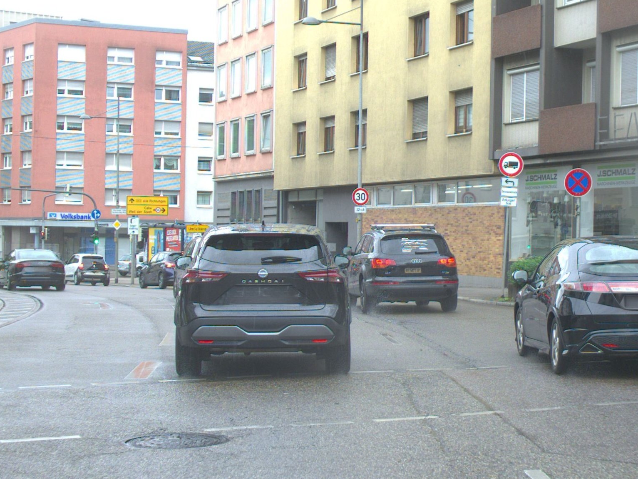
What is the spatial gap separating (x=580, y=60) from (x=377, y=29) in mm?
13834

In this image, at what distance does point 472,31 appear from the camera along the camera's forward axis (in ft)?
147

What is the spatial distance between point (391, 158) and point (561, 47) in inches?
482

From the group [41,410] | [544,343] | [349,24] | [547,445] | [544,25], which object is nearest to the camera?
[547,445]

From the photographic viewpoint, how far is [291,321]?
13.9 m

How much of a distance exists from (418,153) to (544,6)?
9.71 metres

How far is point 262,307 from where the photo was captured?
1390 centimetres

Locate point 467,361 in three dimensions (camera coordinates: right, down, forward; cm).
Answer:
(178, 145, 1703)

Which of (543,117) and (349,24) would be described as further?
(349,24)

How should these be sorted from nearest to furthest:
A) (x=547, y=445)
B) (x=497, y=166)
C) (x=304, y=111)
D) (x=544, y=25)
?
1. (x=547, y=445)
2. (x=544, y=25)
3. (x=497, y=166)
4. (x=304, y=111)

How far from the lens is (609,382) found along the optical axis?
14.0m

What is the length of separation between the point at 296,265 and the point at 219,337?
3.35 feet

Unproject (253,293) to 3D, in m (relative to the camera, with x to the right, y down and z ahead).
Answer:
(-0.64, 0.52, 13.89)

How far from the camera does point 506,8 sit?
1651 inches

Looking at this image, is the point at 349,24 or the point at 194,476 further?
the point at 349,24

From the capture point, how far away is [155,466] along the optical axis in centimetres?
924

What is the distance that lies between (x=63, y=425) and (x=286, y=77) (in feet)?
169

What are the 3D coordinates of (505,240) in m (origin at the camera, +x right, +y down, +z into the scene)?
(5.59, 0.04, 42.72)

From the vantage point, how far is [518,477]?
870 cm

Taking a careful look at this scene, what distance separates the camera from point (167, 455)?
9.70 meters

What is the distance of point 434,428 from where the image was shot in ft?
35.8

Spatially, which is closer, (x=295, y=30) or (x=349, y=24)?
(x=349, y=24)

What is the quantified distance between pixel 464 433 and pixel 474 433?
9 cm
